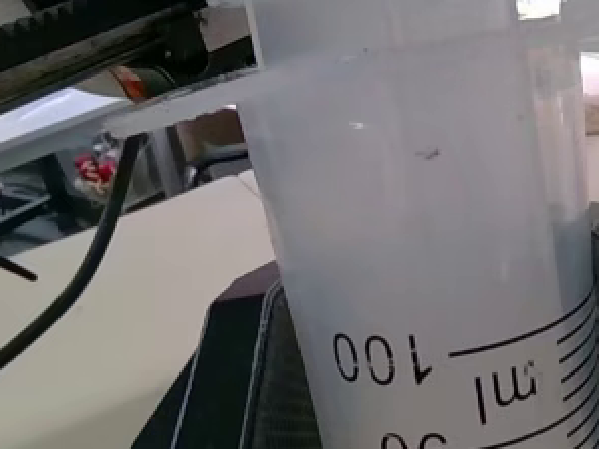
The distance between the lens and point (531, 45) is 71 mm.
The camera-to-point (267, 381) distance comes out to 72 mm.
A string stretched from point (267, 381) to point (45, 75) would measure 57 mm.
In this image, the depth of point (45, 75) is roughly 107 mm.
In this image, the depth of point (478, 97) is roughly 70 mm.
